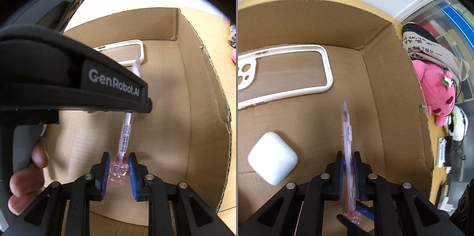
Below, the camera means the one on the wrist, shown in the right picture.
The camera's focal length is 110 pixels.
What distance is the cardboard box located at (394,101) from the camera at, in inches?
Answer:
5.5 inches
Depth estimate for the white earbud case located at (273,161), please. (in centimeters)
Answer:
7.0 centimeters
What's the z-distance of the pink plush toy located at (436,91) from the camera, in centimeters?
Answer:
21.9 centimeters
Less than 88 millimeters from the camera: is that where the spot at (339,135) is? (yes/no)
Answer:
no
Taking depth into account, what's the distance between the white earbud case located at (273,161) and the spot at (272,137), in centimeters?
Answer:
2.0 centimeters
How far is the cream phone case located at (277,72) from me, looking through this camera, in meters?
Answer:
0.099 meters
